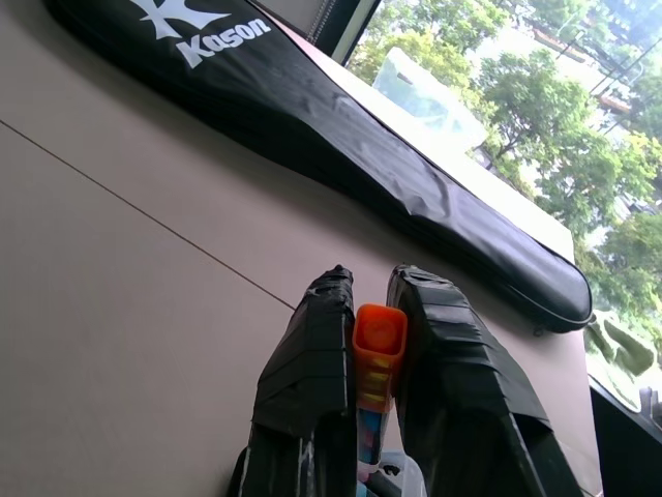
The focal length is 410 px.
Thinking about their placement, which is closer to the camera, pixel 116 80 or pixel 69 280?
pixel 69 280

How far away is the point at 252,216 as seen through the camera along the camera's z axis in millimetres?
284

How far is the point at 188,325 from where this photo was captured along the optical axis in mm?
199

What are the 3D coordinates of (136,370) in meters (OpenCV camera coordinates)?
(-0.080, 0.052, 0.170)

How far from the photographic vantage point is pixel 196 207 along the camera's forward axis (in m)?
0.26

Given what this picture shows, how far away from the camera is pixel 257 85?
0.35 m

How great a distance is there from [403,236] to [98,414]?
0.28 metres

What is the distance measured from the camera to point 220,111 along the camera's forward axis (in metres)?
0.33

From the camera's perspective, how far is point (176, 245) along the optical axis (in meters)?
0.23

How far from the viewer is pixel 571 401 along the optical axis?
40.5 cm

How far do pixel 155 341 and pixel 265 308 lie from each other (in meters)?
0.07

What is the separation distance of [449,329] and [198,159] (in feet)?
0.88

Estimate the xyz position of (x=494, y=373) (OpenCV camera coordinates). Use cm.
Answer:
(2.6, 1.9, 6.1)

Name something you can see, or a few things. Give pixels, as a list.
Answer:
- racket case (341, 135)

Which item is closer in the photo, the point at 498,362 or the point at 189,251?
the point at 498,362

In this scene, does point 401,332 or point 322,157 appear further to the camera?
point 322,157

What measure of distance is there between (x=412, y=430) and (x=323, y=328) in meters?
0.03

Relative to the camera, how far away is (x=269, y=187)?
1.042 feet
